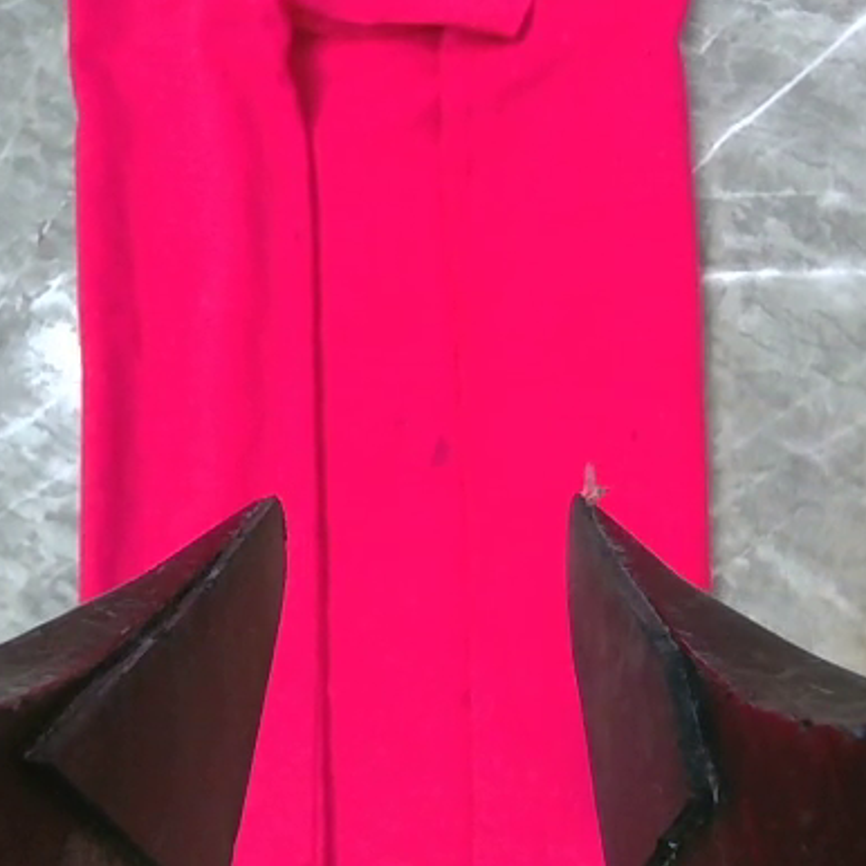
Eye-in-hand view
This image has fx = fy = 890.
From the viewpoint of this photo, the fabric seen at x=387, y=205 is 334 millimetres away.
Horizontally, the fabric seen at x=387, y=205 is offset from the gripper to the left.
